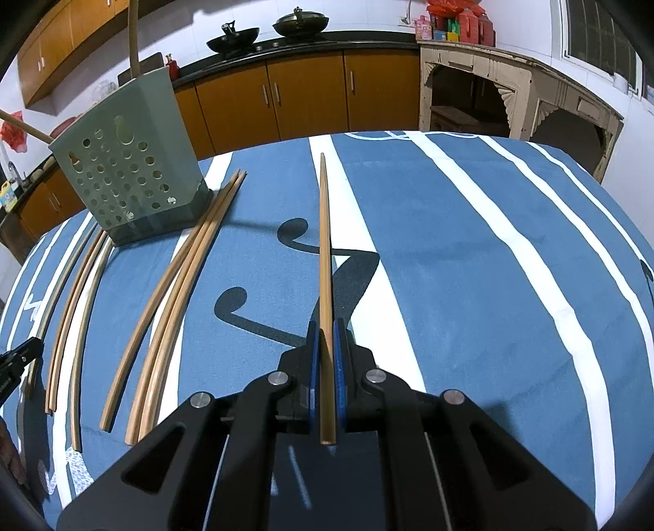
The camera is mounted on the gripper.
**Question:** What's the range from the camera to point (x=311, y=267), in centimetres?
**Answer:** Roughly 16 cm.

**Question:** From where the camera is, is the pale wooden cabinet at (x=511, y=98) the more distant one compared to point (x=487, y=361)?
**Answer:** yep

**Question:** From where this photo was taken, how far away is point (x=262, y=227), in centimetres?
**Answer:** The depth is 19 cm.

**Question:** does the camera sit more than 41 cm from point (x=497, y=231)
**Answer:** nope

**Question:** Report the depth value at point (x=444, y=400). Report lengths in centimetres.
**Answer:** The camera is 6 cm from point (x=444, y=400).

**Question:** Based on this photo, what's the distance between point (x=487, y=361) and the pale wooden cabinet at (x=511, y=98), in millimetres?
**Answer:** I get 812 mm.

